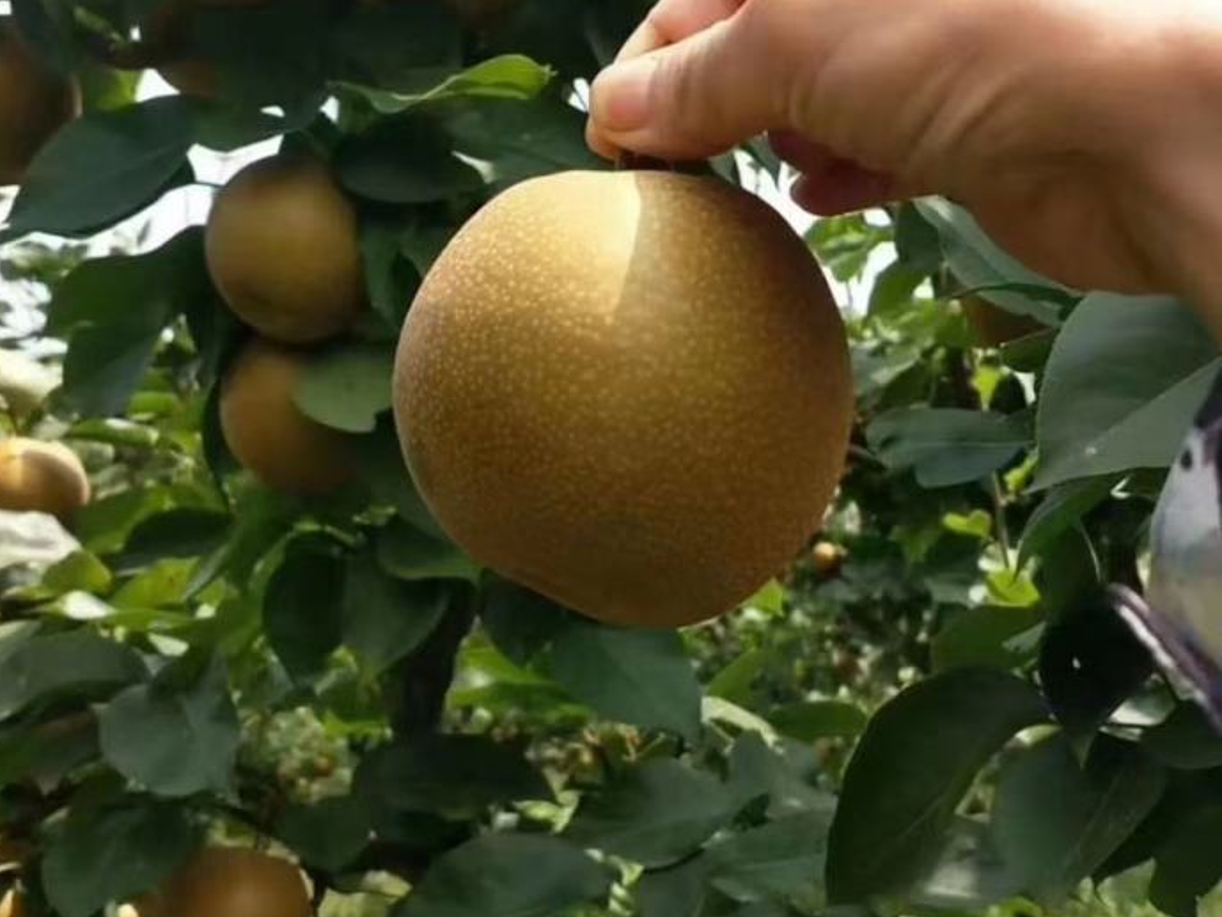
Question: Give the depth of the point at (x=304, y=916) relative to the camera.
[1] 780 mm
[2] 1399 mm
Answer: 2

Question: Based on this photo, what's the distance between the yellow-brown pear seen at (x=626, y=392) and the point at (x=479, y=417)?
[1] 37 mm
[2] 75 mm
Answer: 1

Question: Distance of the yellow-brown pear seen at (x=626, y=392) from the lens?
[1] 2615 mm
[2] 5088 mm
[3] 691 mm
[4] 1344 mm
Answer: 3

